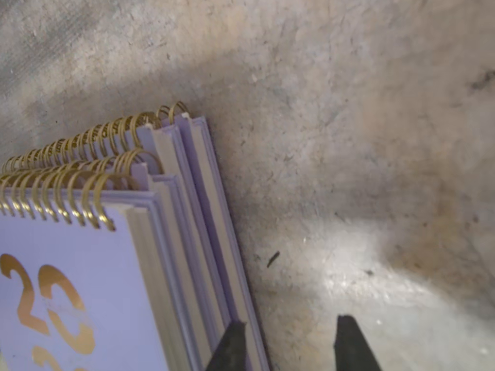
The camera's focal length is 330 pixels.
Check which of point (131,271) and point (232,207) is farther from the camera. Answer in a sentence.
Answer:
Point (232,207) is deeper.
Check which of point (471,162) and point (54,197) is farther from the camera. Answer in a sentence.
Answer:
Point (54,197) is deeper.
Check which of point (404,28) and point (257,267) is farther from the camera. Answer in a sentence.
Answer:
Point (257,267) is deeper.
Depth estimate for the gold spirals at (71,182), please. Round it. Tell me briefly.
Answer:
13 cm or so.
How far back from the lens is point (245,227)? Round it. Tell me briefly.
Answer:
Somewhere near 14 cm.
